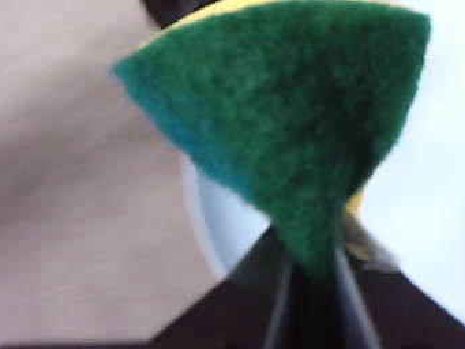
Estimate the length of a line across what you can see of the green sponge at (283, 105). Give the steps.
Physical span ≈ 4.2 cm
Endpoints: (214, 178), (384, 2)
Apparent span = √((384 - 214)² + (178 - 2)²) = 245 px
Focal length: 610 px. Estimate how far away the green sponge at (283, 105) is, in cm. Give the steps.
Depth = focal length · physical span / apparent span = 610 · 4.2 / 245 = 10.5 cm
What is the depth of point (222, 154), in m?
0.103
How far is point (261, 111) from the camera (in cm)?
9.8
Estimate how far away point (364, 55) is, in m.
0.101
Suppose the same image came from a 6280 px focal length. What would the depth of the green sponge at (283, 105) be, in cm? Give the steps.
Depth = focal length · physical span / apparent span = 6280 · 4.2 / 245 = 107.7 cm
